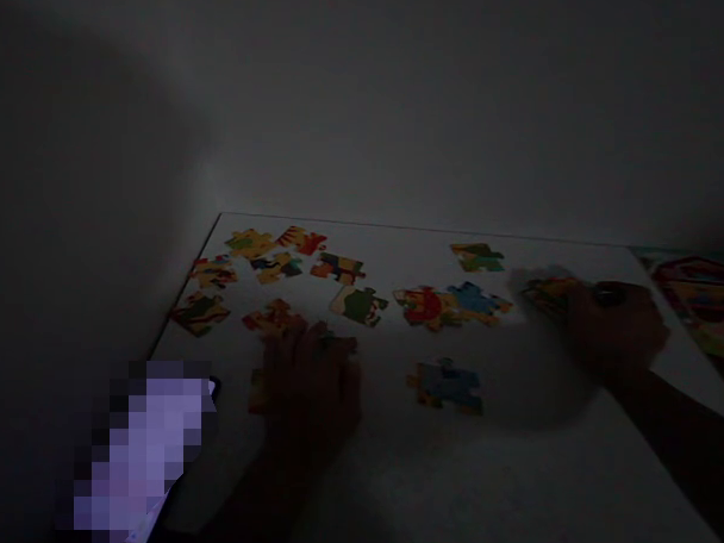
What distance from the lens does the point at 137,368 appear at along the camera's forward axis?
0.40 metres

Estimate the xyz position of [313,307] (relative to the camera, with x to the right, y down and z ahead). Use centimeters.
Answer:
(-6.1, 5.6, 45.9)

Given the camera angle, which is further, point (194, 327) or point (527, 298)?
point (527, 298)

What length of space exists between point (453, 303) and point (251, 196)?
1.015 feet

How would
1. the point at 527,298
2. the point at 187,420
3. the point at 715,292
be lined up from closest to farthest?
the point at 187,420 → the point at 527,298 → the point at 715,292

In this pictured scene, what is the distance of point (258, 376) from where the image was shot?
39.3cm

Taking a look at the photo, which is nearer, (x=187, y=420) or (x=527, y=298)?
(x=187, y=420)

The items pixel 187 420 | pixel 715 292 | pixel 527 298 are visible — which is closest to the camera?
pixel 187 420

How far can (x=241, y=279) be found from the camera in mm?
467

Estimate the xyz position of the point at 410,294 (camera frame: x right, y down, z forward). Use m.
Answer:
(0.054, 0.035, 0.497)

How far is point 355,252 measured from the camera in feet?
1.76

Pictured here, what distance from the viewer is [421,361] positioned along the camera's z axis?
44.7 cm

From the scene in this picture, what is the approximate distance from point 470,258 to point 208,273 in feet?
1.17

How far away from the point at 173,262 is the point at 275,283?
0.437 ft

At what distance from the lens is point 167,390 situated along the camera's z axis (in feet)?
1.31

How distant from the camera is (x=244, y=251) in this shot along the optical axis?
500 mm

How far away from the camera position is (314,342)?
0.39m

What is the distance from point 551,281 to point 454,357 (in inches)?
7.22

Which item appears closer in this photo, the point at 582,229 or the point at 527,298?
the point at 527,298

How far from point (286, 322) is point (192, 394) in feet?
0.47

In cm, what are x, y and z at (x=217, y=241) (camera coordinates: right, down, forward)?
(-20.9, -5.6, 50.9)

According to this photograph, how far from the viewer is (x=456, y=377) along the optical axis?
443 millimetres

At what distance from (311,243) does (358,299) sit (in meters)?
0.13
